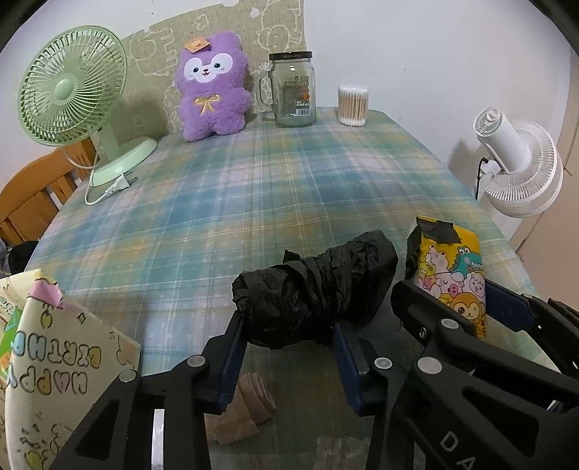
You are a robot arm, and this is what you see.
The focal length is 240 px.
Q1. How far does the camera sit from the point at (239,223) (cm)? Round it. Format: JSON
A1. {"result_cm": 22}

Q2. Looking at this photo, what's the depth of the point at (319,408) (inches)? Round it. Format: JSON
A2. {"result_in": 4}

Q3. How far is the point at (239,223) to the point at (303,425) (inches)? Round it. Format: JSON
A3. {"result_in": 7}

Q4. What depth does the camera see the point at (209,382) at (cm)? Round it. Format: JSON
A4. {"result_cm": 6}

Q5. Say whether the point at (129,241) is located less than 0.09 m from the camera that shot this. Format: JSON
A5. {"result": false}

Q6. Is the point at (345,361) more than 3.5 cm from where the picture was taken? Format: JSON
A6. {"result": true}

